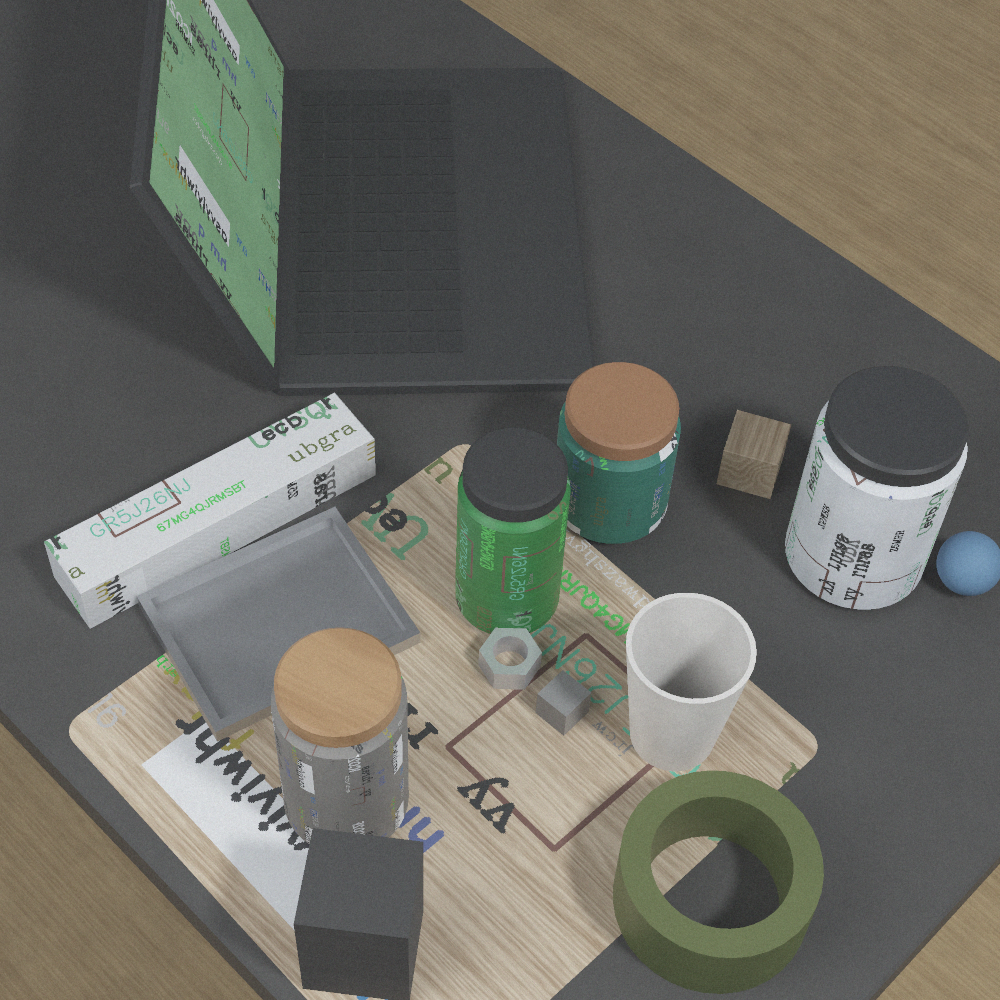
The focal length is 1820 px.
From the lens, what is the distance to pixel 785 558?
113.8 cm

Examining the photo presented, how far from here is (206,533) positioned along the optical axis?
1.095 meters

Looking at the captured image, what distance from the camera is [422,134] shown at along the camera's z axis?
1.341 m

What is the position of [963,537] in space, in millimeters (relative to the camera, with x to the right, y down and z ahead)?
(282, 23, 1106)

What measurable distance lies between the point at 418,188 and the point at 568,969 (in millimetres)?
589

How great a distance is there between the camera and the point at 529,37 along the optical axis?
8.997 ft

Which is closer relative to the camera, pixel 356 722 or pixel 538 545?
pixel 356 722

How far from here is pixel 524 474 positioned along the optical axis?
39.54 inches

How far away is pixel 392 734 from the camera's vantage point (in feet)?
3.032

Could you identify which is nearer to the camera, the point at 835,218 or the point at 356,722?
the point at 356,722

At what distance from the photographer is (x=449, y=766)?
1.042 metres

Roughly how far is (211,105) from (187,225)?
131 millimetres

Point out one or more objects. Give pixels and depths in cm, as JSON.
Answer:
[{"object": "cube", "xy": [563, 702], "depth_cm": 104.5}]

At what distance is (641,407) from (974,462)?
0.833 ft

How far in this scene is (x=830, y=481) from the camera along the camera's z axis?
1038mm

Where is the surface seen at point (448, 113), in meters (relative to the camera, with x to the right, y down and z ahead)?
(-0.038, -0.288, 1.356)

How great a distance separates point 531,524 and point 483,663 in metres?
0.110

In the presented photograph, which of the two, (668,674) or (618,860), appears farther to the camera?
(668,674)
